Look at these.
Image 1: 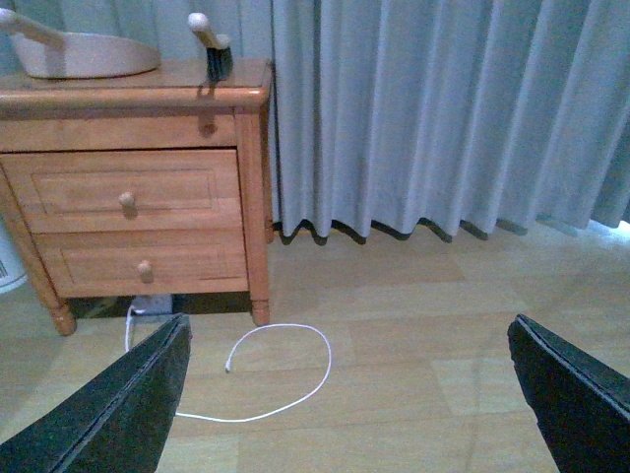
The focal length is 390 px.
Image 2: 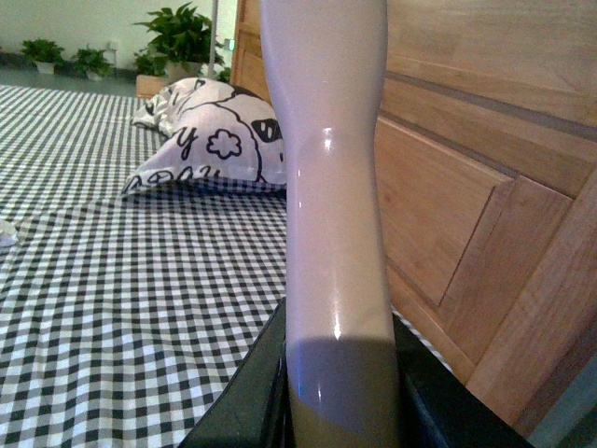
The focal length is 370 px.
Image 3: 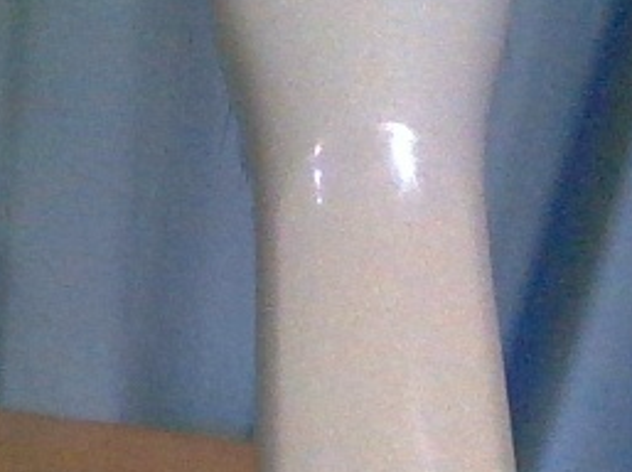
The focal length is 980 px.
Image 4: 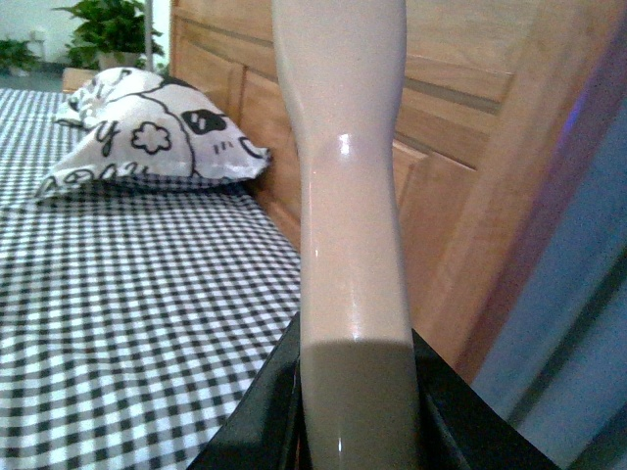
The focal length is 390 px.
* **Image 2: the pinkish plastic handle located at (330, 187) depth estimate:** 3.4 in.
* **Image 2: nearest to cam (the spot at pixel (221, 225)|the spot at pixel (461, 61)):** The spot at pixel (461, 61).
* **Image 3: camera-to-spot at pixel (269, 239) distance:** 3.7 in.
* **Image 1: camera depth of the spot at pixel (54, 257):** 28.8 in.
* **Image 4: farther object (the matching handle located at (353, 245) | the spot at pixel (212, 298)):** The spot at pixel (212, 298).
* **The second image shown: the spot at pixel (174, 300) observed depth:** 19.5 in.
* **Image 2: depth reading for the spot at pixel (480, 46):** 18.2 in.
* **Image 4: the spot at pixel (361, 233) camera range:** 3.3 in.
